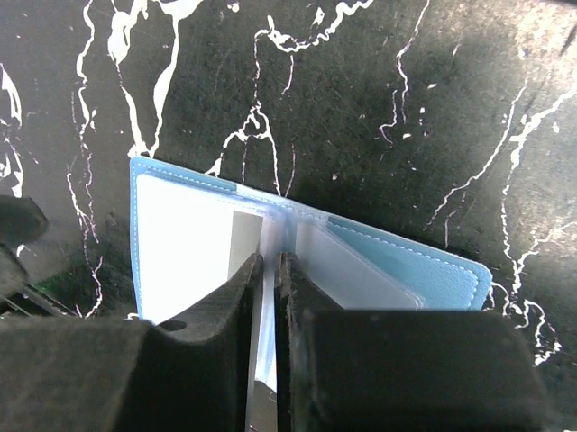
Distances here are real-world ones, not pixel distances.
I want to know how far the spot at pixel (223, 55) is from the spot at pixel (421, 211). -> 0.093m.
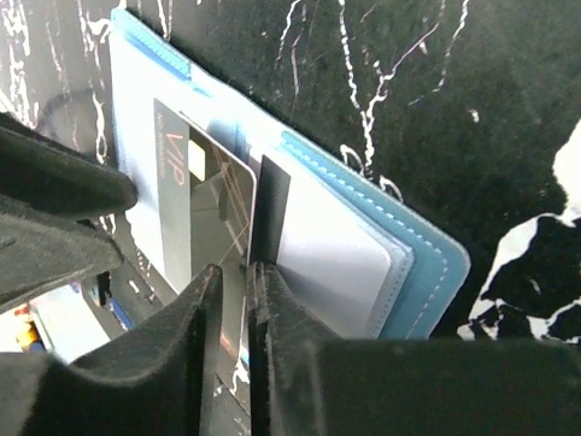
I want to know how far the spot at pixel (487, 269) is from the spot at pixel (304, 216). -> 0.046m.
